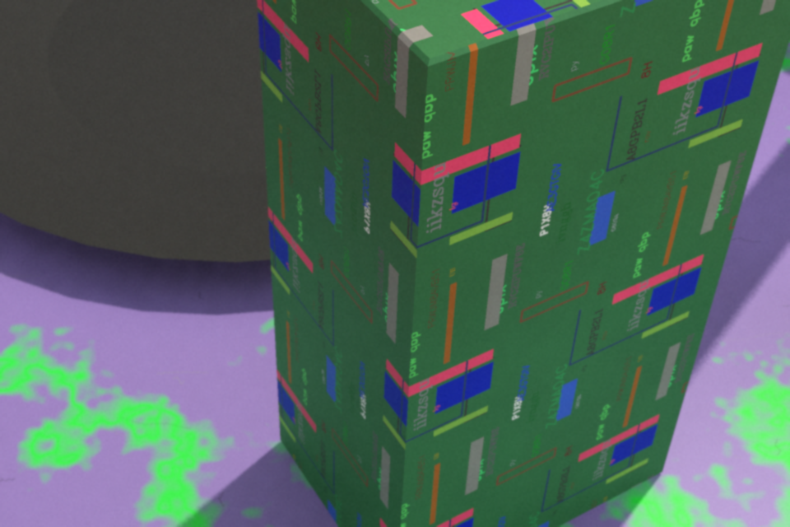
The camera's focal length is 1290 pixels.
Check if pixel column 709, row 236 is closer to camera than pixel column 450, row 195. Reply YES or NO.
NO

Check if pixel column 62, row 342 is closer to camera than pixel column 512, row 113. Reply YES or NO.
NO

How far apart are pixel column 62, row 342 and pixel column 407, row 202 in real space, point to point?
0.193 m

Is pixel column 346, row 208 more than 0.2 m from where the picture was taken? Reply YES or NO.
YES

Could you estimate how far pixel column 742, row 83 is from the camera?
0.264 m

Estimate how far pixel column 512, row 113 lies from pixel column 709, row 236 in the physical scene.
0.086 m

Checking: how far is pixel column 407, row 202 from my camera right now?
0.238 m

